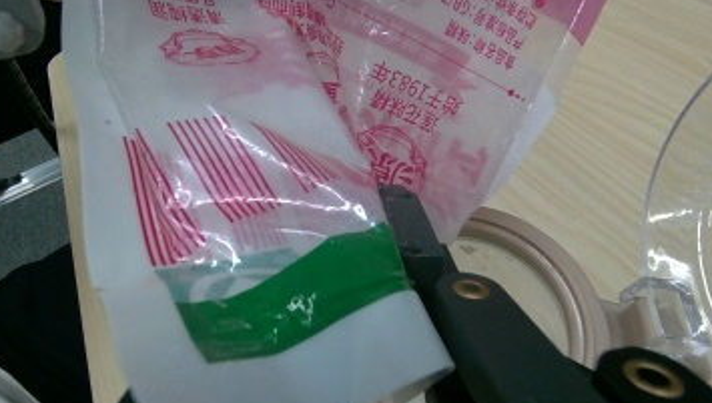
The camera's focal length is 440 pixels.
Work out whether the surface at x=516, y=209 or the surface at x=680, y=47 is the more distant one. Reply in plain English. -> Between the surface at x=516, y=209 and the surface at x=680, y=47, the more distant from the lens is the surface at x=680, y=47.
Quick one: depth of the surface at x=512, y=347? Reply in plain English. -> The estimated depth of the surface at x=512, y=347 from the camera is 62 millimetres.
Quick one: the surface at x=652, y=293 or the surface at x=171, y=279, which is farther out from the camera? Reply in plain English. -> Given the surface at x=171, y=279 and the surface at x=652, y=293, the farther one from the lens is the surface at x=652, y=293.
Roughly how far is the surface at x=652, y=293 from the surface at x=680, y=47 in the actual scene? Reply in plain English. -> The actual distance between the surface at x=652, y=293 and the surface at x=680, y=47 is close to 281 millimetres.
